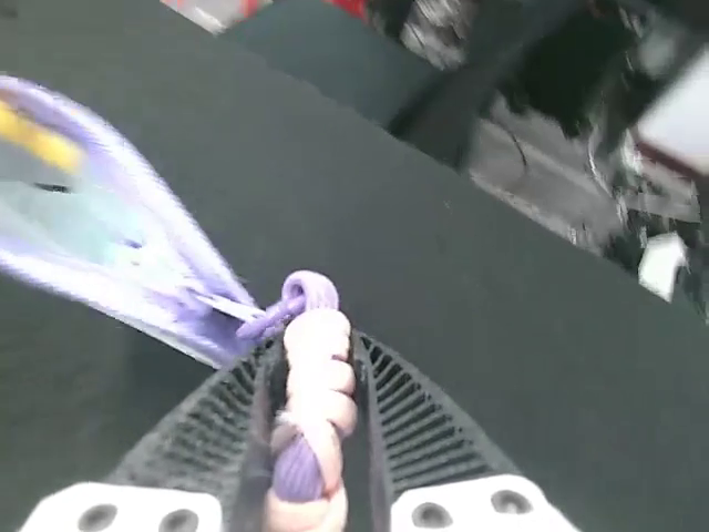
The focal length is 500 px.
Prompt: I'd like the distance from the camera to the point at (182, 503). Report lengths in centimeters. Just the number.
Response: 7.2

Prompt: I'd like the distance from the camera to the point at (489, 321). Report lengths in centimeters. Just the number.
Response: 36.4

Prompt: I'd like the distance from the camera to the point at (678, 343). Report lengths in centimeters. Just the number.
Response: 38.6

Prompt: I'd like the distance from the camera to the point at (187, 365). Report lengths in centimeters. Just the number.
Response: 31.0

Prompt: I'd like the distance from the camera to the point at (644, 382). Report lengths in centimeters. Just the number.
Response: 36.4

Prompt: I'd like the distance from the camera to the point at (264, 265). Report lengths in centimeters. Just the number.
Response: 35.1

